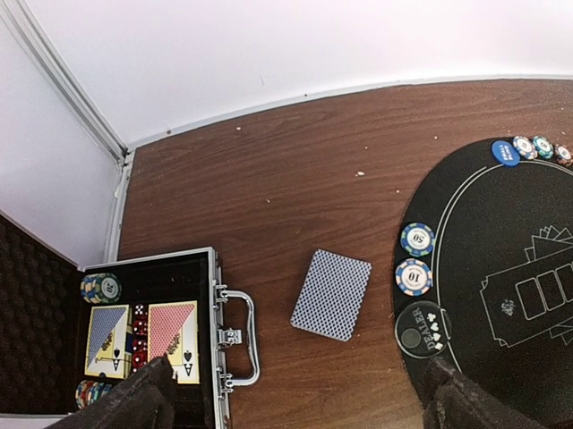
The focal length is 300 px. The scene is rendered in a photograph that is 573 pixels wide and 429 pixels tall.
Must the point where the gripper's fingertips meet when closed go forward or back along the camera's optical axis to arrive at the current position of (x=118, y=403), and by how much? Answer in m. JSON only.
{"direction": "back", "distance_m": 0.031}

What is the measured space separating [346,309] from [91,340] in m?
0.309

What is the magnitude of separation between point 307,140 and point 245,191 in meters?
0.120

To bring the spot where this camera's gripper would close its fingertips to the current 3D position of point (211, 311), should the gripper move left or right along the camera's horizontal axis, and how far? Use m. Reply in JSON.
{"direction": "left", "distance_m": 0.087}

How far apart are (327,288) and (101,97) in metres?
0.487

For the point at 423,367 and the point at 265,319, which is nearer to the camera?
the point at 423,367

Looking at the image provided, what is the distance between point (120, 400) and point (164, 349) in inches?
10.11

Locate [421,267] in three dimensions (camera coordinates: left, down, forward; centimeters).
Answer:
(-13.7, 4.8, 30.5)

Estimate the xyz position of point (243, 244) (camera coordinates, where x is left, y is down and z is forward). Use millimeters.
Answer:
(62, 26, 365)

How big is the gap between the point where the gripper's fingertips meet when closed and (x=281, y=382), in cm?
21.8

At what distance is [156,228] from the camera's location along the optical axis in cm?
39.7

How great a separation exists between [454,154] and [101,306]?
0.522 m

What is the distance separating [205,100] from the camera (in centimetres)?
48.4

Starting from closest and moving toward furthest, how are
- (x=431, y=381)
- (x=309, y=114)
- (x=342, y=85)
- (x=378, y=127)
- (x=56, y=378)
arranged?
(x=431, y=381), (x=56, y=378), (x=378, y=127), (x=309, y=114), (x=342, y=85)

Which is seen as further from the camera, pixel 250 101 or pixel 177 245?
pixel 250 101

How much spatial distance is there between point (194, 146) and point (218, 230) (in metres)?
0.174

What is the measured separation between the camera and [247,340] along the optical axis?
11.81 inches

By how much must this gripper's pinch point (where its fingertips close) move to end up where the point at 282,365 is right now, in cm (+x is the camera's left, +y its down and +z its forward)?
(1.3, 9.5, 19.5)

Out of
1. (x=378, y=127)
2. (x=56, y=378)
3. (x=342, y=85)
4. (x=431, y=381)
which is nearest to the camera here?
(x=431, y=381)

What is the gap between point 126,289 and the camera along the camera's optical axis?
0.348 metres

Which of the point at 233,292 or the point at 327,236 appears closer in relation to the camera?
the point at 233,292

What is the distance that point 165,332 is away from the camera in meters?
0.295

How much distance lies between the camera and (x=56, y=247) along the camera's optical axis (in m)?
0.338

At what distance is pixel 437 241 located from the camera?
326mm

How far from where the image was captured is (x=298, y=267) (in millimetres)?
339

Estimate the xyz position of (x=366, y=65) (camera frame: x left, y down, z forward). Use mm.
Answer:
(-125, -273, 464)

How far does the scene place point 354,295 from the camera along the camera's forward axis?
0.299 meters
